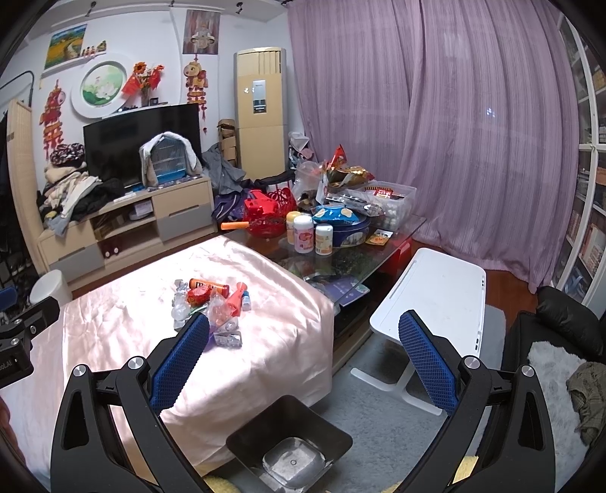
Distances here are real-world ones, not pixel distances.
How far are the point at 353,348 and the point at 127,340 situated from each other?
72.9 centimetres

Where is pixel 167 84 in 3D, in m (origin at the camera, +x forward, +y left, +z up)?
(1.487, 1.252, 1.530)

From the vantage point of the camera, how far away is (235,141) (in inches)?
75.28

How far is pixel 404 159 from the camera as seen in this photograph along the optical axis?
149.7 cm

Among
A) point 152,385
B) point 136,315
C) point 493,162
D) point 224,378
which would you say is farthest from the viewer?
point 493,162

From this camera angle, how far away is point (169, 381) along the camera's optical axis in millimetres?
70

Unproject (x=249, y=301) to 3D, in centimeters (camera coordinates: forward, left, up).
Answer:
(49.3, 11.7, -11.3)

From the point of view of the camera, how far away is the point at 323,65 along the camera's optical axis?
1663 mm

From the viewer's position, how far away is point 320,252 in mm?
698

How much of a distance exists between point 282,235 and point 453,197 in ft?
4.264

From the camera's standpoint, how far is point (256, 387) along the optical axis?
1.212ft

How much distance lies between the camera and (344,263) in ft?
2.168

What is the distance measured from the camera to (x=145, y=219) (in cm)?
143.4

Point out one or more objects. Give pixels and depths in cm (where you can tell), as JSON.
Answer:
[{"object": "white lap desk", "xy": [436, 296], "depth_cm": 67.8}, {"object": "pink cloth", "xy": [114, 326], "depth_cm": 39.8}, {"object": "black bin", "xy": [290, 444], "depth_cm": 48.5}, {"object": "glass coffee table", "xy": [379, 251]}]

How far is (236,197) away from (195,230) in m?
0.436

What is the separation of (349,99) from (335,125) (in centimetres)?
28.8

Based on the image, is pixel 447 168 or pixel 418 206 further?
pixel 418 206
